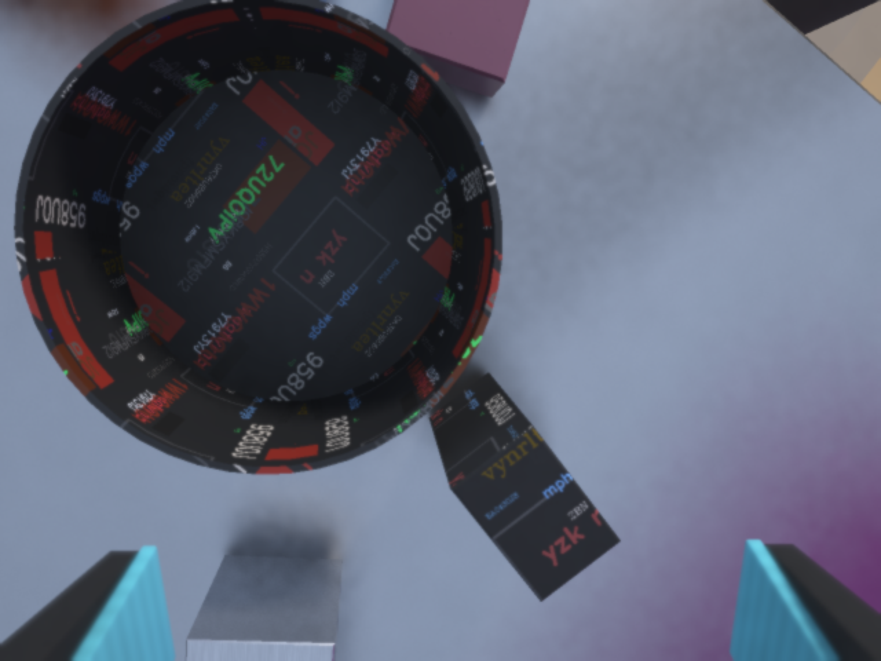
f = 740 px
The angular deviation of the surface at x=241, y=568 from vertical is 0 deg.
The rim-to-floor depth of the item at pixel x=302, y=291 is 2.3 in.
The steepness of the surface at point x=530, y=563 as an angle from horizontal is 0 deg.
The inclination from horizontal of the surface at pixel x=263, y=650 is 1 deg.
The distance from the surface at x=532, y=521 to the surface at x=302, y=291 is 4.5 in.
